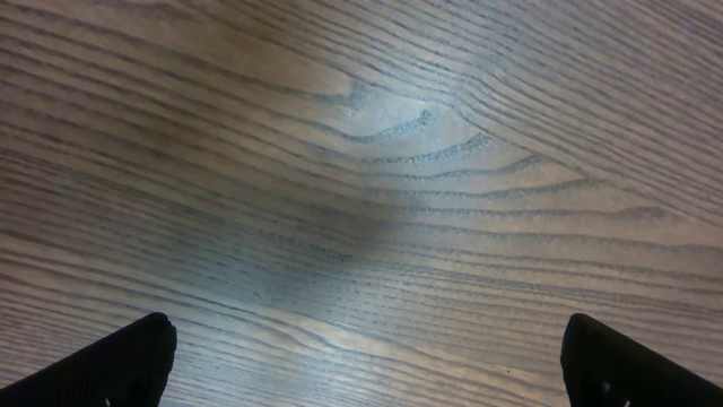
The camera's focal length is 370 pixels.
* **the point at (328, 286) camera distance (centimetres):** 19
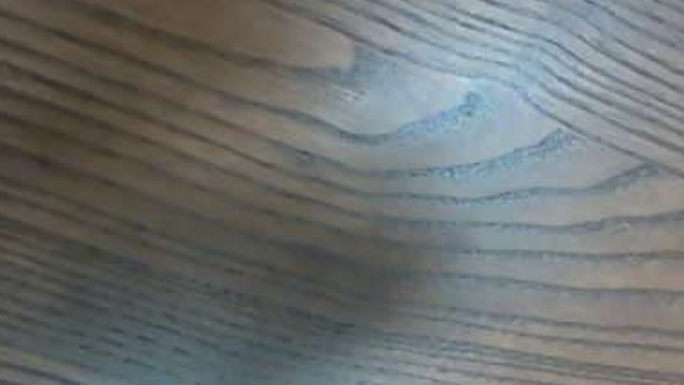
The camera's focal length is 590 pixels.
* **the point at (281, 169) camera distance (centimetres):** 18
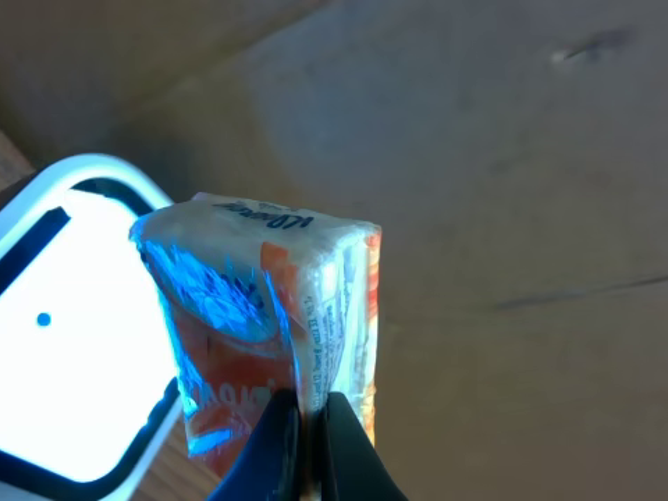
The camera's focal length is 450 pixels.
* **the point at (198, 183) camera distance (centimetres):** 20
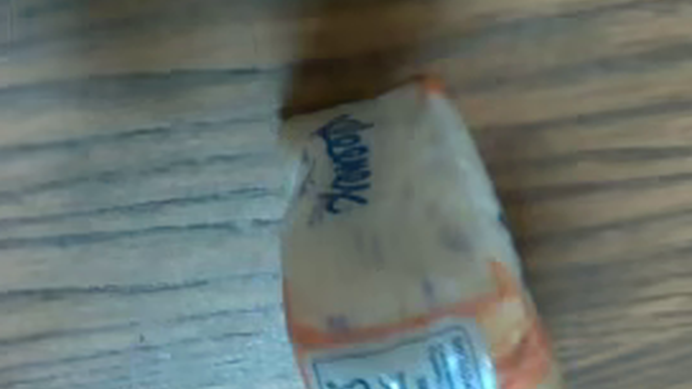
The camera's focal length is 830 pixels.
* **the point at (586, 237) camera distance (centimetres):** 14
